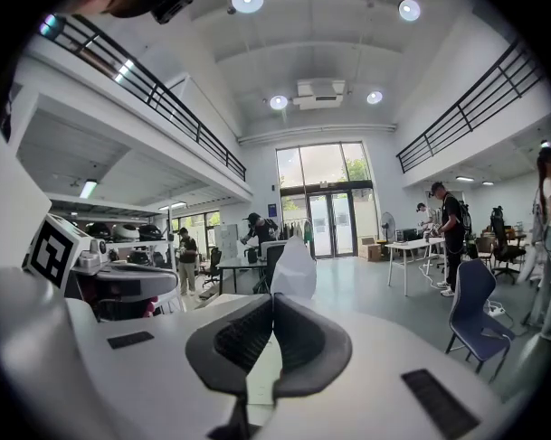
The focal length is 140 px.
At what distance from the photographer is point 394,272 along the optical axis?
2559 millimetres

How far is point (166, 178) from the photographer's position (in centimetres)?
283.3

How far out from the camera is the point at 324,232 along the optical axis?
498.0 centimetres

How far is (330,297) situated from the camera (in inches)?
85.78

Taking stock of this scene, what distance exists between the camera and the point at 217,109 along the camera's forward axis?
11.386 feet

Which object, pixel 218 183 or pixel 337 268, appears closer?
pixel 218 183

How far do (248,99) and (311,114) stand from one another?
2472 mm

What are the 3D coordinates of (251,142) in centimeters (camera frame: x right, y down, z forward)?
(-93.8, -312.7, 508.6)

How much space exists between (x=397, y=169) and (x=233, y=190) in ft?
19.985

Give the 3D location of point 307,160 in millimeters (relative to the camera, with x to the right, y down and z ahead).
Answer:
(1259, -2392, 5197)

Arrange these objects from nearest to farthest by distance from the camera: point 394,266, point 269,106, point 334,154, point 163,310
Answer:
point 163,310 → point 394,266 → point 269,106 → point 334,154

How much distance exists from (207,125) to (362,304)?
5365 mm

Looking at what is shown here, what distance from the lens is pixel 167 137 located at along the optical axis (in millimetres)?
1661

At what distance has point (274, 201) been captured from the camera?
5.034 meters

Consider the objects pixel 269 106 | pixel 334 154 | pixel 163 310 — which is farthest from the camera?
pixel 334 154

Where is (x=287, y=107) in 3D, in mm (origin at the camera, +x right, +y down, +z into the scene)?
(430, -4199, 4298)

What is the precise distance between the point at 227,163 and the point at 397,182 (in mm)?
6157

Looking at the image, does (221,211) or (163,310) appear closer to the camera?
(163,310)

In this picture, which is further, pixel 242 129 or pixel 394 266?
pixel 242 129

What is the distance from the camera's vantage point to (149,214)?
1759mm

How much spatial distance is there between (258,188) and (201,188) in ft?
7.384

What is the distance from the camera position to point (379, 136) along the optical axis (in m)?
4.398

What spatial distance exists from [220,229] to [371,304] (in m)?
4.949
